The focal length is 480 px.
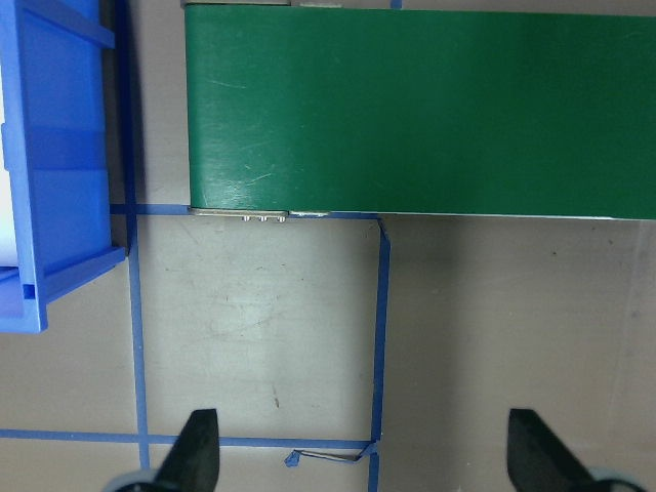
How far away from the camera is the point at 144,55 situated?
1.384 feet

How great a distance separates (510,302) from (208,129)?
320 mm

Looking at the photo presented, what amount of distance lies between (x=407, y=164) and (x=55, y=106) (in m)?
0.267

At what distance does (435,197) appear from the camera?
374 mm

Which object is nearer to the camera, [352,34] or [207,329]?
[352,34]

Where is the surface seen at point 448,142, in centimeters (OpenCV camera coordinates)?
(9.1, -8.1, 36.8)

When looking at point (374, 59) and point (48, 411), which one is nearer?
point (374, 59)

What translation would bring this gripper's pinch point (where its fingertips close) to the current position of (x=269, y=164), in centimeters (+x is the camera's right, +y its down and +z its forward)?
(-6.1, -12.3, 21.1)

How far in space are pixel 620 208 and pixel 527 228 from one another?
89 millimetres

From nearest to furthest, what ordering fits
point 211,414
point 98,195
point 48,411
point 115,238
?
point 211,414 → point 98,195 → point 115,238 → point 48,411

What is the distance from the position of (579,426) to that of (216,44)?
495mm

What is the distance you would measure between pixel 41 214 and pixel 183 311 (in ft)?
0.550

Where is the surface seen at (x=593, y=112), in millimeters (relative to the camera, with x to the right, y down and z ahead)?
(201, -104, 361)

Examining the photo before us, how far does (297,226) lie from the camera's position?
17.72 inches

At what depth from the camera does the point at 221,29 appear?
35.2 centimetres

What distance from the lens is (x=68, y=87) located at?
366mm

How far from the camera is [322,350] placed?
1.552ft

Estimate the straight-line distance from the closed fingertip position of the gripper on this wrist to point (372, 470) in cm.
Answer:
38.1

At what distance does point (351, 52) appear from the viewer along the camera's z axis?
0.357m

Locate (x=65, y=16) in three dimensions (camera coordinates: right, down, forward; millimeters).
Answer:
(-193, -168, 343)

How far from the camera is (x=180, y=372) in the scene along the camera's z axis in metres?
0.479

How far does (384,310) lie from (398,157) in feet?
0.531

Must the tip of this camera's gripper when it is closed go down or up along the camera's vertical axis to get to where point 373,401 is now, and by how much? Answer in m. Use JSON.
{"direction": "down", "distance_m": 0.098}

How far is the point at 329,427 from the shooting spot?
0.489 m

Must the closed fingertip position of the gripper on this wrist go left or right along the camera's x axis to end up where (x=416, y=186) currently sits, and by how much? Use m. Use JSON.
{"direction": "right", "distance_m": 0.055}

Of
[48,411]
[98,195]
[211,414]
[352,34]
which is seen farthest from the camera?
[48,411]
